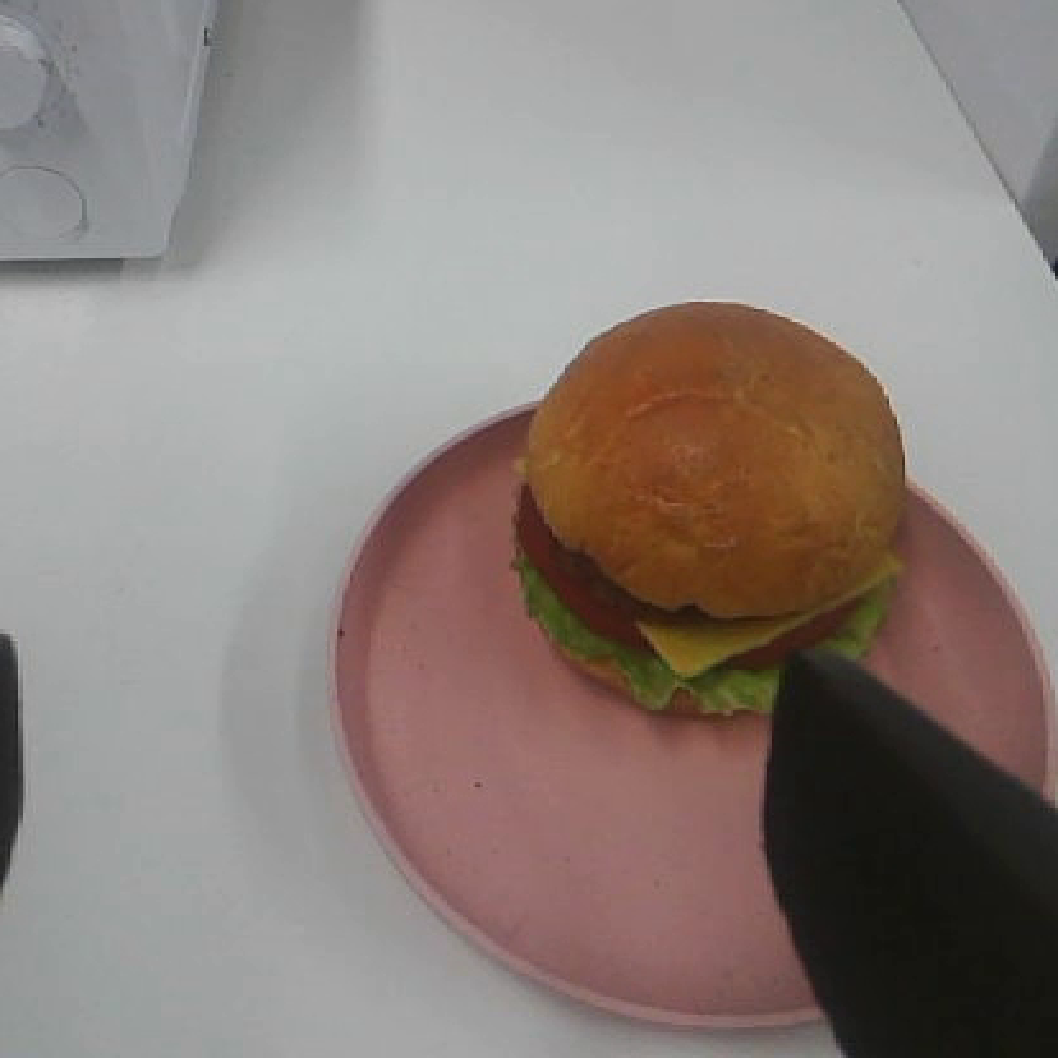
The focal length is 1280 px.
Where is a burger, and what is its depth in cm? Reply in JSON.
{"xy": [716, 468], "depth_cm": 33.4}
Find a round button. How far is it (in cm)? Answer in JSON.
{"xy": [34, 200], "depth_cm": 48.6}
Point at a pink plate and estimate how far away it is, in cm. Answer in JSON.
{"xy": [573, 826], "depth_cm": 35.4}
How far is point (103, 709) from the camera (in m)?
0.386
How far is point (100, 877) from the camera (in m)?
0.351
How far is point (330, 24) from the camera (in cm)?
65.2
